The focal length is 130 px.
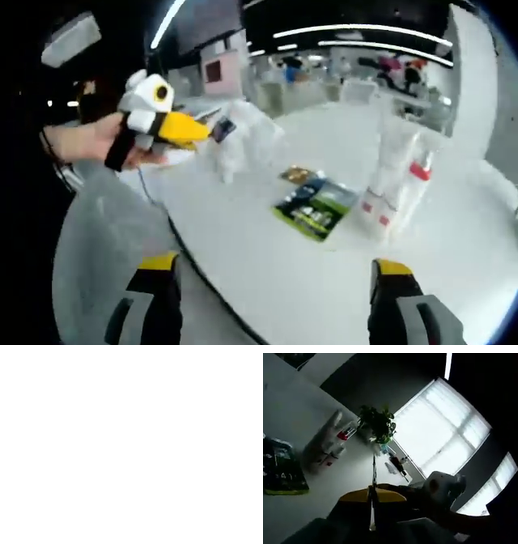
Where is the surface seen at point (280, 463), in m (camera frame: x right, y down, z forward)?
(-0.246, 0.046, 0.212)

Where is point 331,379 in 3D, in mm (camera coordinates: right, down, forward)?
(-1667, -1994, 3018)

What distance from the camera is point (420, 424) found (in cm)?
258.1

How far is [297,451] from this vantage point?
0.977 feet

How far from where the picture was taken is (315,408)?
60.6 centimetres

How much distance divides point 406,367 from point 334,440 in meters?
3.197

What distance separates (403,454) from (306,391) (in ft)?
7.025

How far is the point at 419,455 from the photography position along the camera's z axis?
252.2 centimetres

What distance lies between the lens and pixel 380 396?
2.768m

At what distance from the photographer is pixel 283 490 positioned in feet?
0.603

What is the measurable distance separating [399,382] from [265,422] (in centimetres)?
297.0

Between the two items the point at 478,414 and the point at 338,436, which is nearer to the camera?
the point at 338,436

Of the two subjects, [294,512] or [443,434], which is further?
[443,434]

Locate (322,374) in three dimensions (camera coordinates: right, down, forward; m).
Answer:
(-1.544, -1.692, 2.298)

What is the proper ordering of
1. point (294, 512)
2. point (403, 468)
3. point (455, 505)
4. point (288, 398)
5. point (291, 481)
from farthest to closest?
point (455, 505)
point (403, 468)
point (288, 398)
point (291, 481)
point (294, 512)

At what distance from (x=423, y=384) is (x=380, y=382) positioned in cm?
105.9

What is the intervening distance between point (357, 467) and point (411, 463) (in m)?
2.011

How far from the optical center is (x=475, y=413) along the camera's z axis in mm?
2253

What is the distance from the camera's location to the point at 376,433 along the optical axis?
1051 millimetres

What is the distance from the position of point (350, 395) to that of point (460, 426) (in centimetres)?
269.5

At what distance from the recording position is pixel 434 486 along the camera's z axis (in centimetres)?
24.3

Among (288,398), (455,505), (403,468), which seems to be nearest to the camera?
(288,398)

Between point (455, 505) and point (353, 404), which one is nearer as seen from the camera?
point (455, 505)
